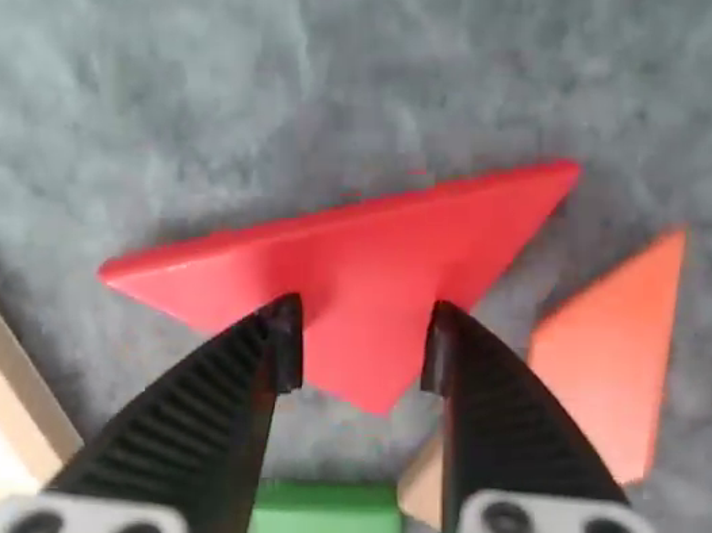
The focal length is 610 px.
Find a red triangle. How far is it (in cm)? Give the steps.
Position in the image: (600, 352)
Opposite edges: (532, 338), (667, 358)
Apparent size = sqrt((667 - 532)**2 + (358 - 338)**2) = 136 px
Physical size ~ 2.7 cm
Distance = focal length * physical size / apparent size = 610 * 2.7 / 136 = 12.1 cm
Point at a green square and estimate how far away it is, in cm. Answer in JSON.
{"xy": [295, 512], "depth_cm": 14.2}
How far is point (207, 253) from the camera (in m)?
0.118
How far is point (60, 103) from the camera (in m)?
0.113
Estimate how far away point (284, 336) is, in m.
0.111
